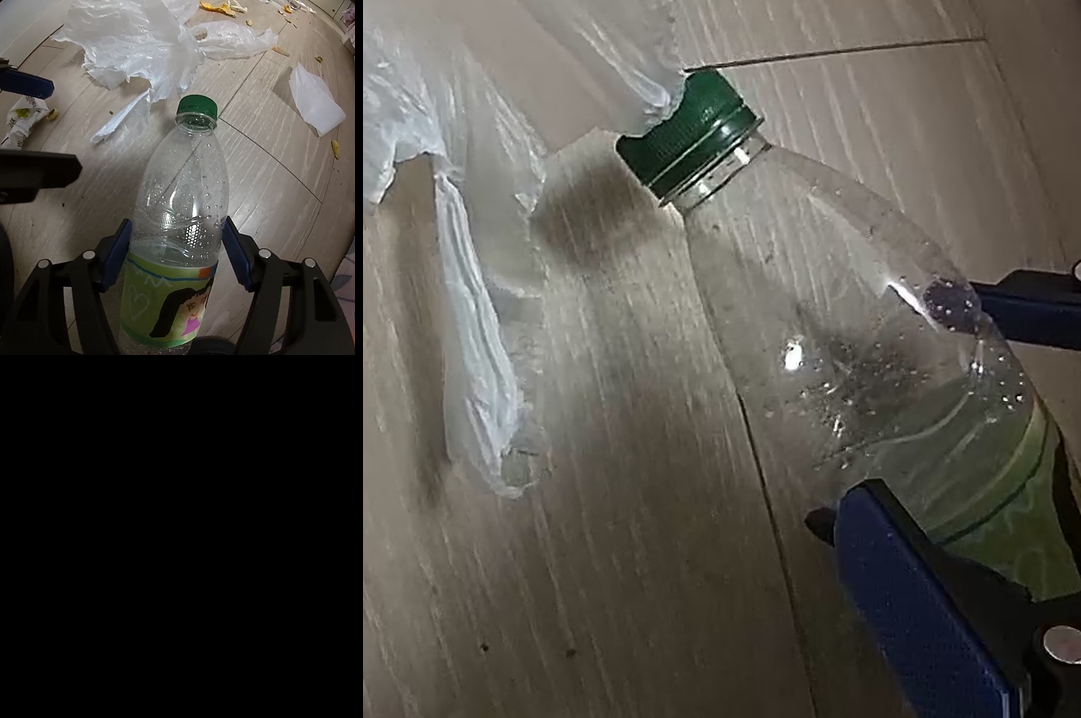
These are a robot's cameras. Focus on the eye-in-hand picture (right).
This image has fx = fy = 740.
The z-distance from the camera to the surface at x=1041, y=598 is 6.7in.
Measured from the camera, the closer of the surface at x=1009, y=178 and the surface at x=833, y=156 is the surface at x=833, y=156.
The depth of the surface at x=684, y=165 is 6.5in.
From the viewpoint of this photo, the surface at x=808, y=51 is 9.2in away.
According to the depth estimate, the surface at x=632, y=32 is 5.6in from the camera.
